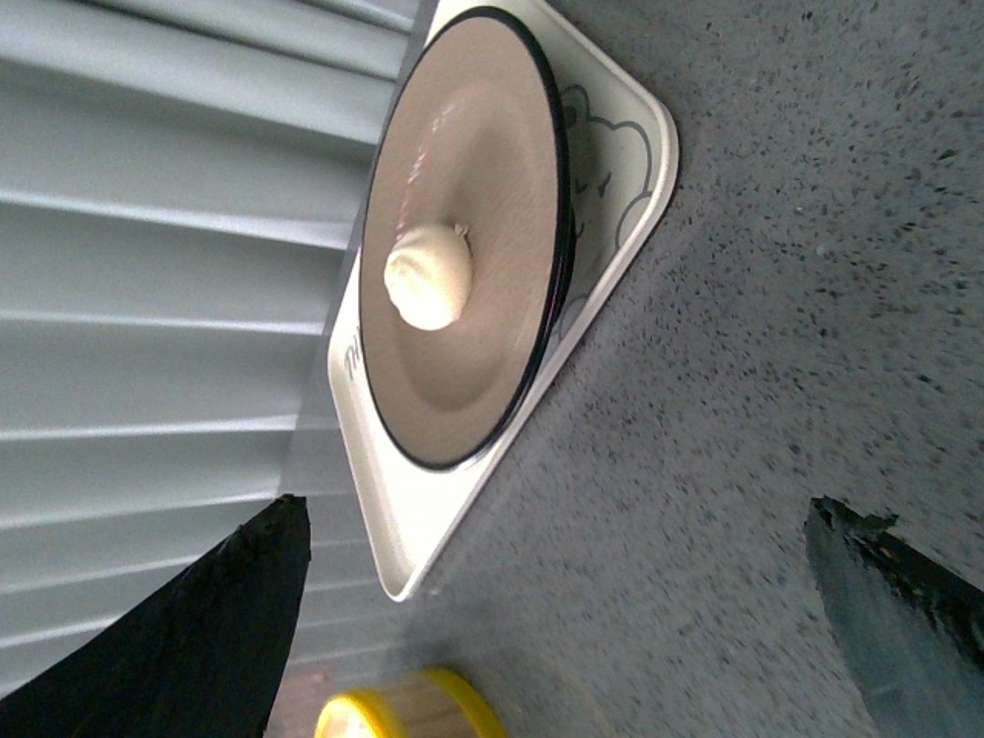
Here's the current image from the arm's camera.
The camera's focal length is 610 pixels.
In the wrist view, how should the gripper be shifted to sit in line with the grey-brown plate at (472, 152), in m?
Lining up the fingers on the grey-brown plate means moving them 0.019 meters left and 0.013 meters up.
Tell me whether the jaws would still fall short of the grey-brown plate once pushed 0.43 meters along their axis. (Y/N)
N.
